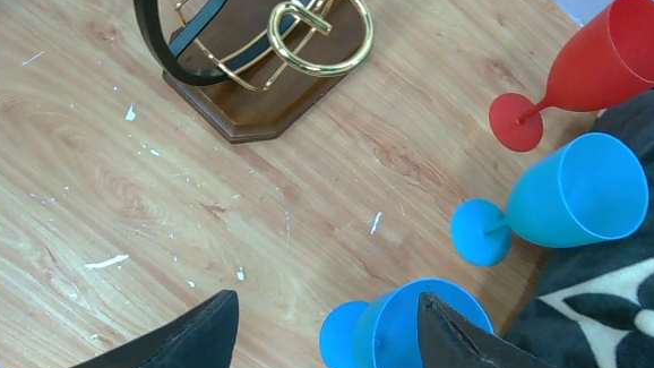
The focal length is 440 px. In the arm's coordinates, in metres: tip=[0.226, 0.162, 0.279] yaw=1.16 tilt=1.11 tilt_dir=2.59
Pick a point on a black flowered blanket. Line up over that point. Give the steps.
Black flowered blanket: pixel (618, 315)
Where the gripper would land: (253, 330)
Gap right in the image ≈ 0.235 m
Gap up in the image ≈ 0.007 m
Image right, in the arm's axes = (cos(yaw), sin(yaw)) = (cos(1.16), sin(1.16)) = (0.399, 0.917)
Image up, in the arm's axes = (-sin(yaw), cos(yaw)) = (-0.917, 0.399)
Move = gap right * image right + gap up * image up = 0.235 * (0.399, 0.917) + 0.007 * (-0.917, 0.399) = (0.087, 0.218) m
Goal = tip + move = (0.226, 0.162) + (0.087, 0.218) = (0.313, 0.380) m
Length of the move = sqrt(0.087^2 + 0.218^2) = 0.235 m
Lined up already (within 0.02 m)? 0.235 >= 0.02, so no
